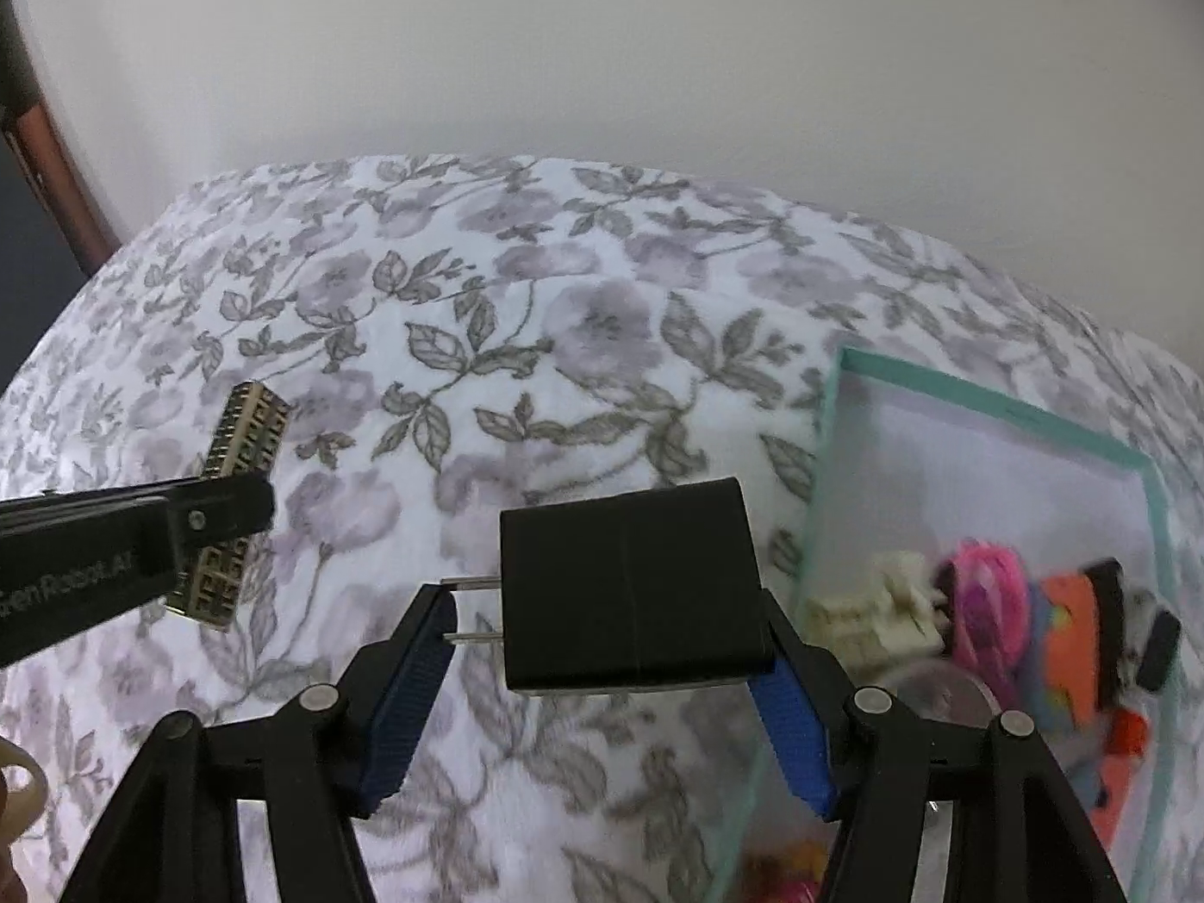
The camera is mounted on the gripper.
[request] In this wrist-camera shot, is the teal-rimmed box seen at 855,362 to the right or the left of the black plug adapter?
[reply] right
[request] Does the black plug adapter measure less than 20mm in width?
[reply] no
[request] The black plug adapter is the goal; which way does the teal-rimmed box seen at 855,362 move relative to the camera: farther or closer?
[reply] closer
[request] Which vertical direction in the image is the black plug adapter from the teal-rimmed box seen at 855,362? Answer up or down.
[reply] down
